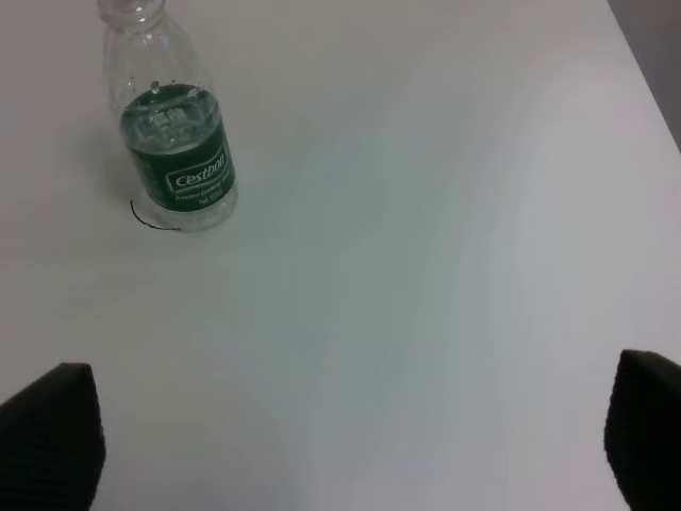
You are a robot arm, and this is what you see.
**In the camera's picture, would you move the gripper up or down to point at the bottle?
(1) down
(2) up**
2

**Left or right: which way must the jaws travel to line up with the bottle?
(1) right
(2) left**
2

**Along the approach axis only, how far from the fingertips to the bottle?
(1) 7 in
(2) 10 in
(3) 15 in
(4) 5 in**
2

